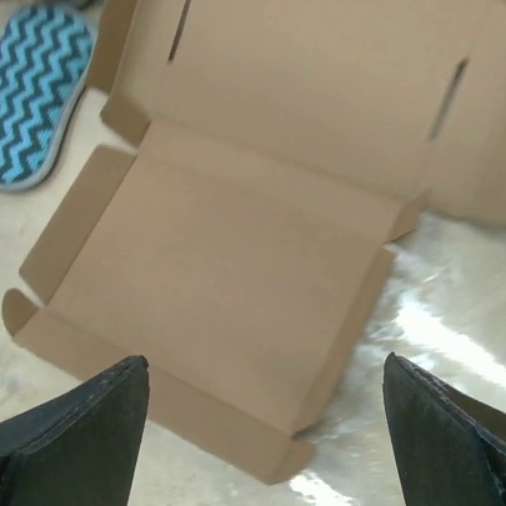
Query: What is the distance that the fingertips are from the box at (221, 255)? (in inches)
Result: 7.7 in
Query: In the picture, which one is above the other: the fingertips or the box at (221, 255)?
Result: the box at (221, 255)
